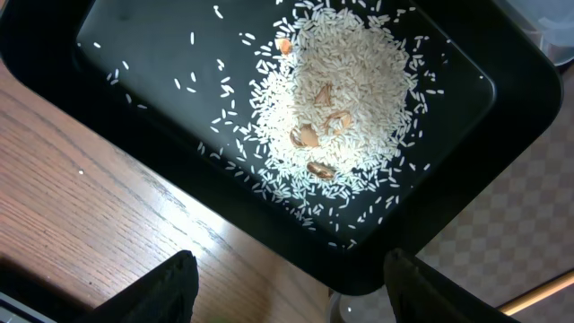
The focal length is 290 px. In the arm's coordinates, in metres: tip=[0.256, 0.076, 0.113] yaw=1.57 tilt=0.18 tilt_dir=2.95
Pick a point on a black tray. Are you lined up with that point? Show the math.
Black tray: at (495, 111)
Going straight down, the gripper lands at: (282, 162)
Gap right in the picture: about 0.147 m
Gap up in the picture: about 0.039 m
Picture right, in the arm's axes = (cos(yaw), sin(yaw)) = (cos(1.57), sin(1.57)) = (0.001, 1.000)
Picture up, in the arm's axes = (-sin(yaw), cos(yaw)) = (-1.000, 0.001)
Move = gap right * picture right + gap up * picture up = 0.147 * (0.001, 1.000) + 0.039 * (-1.000, 0.001) = (-0.039, 0.147) m
Goal = tip + move = (0.256, 0.076) + (-0.039, 0.147) = (0.217, 0.223) m
Distance to move = sqrt((-0.039)^2 + 0.147^2) = 0.152 m
Lined up (within 0.02 m)? 0.152 >= 0.02, so no
